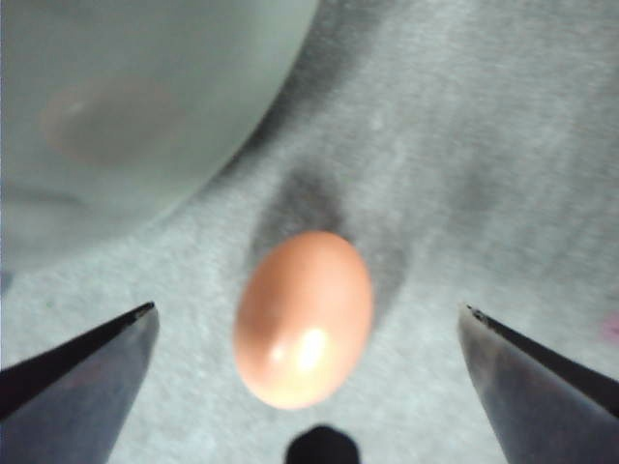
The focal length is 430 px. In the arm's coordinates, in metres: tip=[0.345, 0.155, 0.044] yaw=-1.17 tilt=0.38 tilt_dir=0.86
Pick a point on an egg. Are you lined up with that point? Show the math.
Egg: pixel (304, 314)
Spot straight below the gripper: (316, 314)
Offset right in the image ≈ -0.003 m
Offset up in the image ≈ 0.001 m
Image right, in the arm's axes = (cos(yaw), sin(yaw)) = (cos(-1.17), sin(-1.17)) = (0.390, -0.921)
Image up, in the arm's axes = (-sin(yaw), cos(yaw)) = (0.921, 0.390)
Move = offset right * image right + offset up * image up = -0.003 * (0.390, -0.921) + 0.001 * (0.921, 0.390) = (0.000, 0.003) m
New position = tip + move = (0.345, 0.155) + (0.000, 0.003) = (0.345, 0.158) m
Distance to move = sqrt(0.000^2 + 0.003^2) = 0.003 m
Lined up (within 0.02 m)? 0.003 < 0.02, so yes
